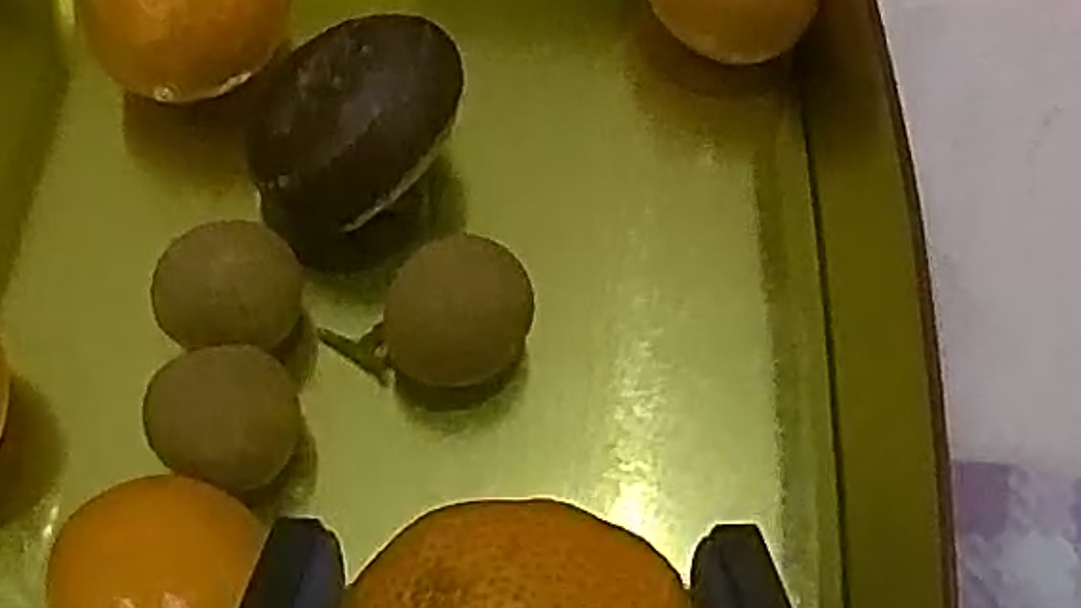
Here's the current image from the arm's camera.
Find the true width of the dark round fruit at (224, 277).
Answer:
2.5 cm
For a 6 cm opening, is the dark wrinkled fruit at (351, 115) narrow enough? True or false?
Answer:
True
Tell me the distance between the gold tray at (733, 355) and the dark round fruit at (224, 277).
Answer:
8.8 cm
